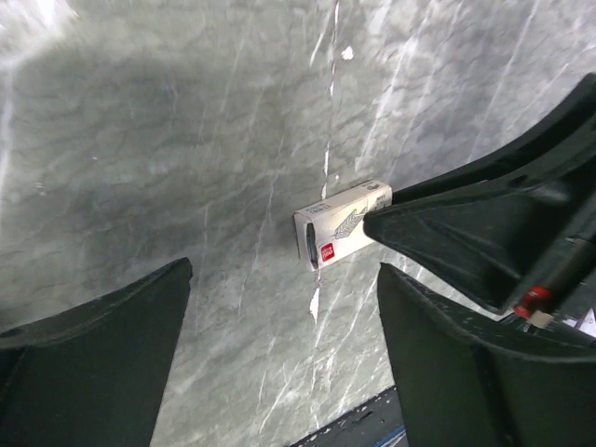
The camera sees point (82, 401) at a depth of 3.0 inches.
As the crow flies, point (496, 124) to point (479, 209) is 5.7 inches.
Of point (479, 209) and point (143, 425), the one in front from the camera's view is point (143, 425).
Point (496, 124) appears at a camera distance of 10.7 inches.
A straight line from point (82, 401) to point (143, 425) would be 1.5 inches long.
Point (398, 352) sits 4.5 inches from the camera.
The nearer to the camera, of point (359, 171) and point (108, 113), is point (108, 113).
